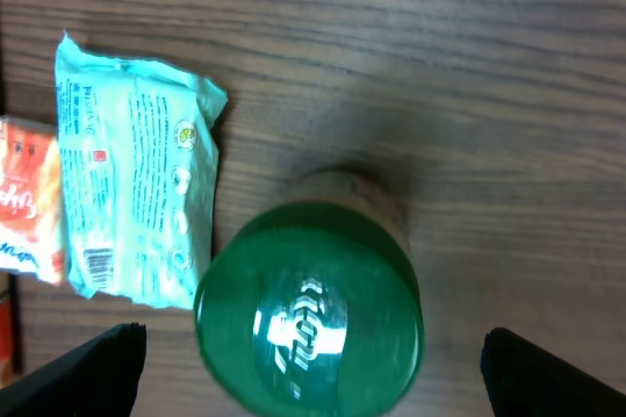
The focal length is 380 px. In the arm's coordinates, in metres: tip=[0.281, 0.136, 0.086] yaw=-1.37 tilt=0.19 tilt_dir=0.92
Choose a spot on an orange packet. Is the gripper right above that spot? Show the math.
Orange packet: at (12, 155)
Spot straight below the gripper: (317, 330)
Error right in the image ≈ -0.149 m
Error up in the image ≈ 0.035 m
Image right, in the arm's axes = (cos(yaw), sin(yaw)) = (cos(-1.37), sin(-1.37)) = (0.199, -0.980)
Image up, in the arm's axes = (-sin(yaw), cos(yaw)) = (0.980, 0.199)
Move = error right × image right + error up × image up = -0.149 × (0.199, -0.980) + 0.035 × (0.980, 0.199) = (0.005, 0.153) m
Goal = tip + move = (0.281, 0.136) + (0.005, 0.153) = (0.286, 0.289) m
Distance to move = √(0.005² + 0.153²) = 0.153 m
Lined up (within 0.02 m)? 0.153 ≥ 0.02, so no
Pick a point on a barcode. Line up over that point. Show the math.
Barcode: at (98, 256)
Spot straight below the gripper: (317, 330)
Error right in the image ≈ -0.116 m
Error up in the image ≈ -0.013 m (as if seen from straight overhead; perspective puts the point's pixel above the landing spot)
Image right, in the arm's axes = (cos(yaw), sin(yaw)) = (cos(-1.37), sin(-1.37)) = (0.199, -0.980)
Image up, in the arm's axes = (-sin(yaw), cos(yaw)) = (0.980, 0.199)
Move = error right × image right + error up × image up = -0.116 × (0.199, -0.980) + (-0.013) × (0.980, 0.199) = (-0.036, 0.111) m
Goal = tip + move = (0.281, 0.136) + (-0.036, 0.111) = (0.245, 0.247) m
Distance to move = √((-0.036)² + 0.111²) = 0.117 m
Lined up to begin with (within 0.02 m)? 0.117 ≥ 0.02, so no
